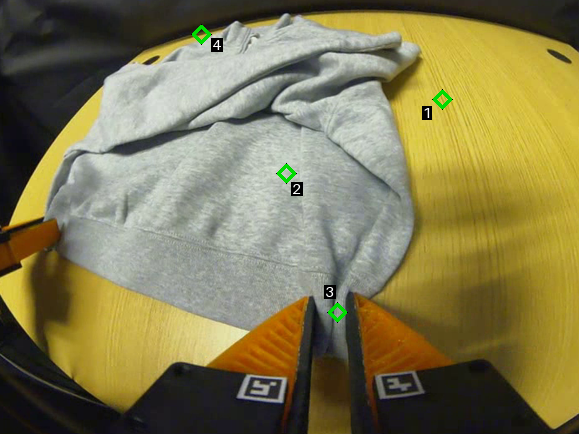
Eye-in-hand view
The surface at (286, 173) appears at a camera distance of eight inches.
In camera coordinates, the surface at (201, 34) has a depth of nineteen inches.
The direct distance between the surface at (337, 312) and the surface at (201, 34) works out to twenty-eight inches.
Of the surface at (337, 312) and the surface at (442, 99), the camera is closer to the surface at (337, 312).
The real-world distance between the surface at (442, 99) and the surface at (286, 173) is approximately seven inches.
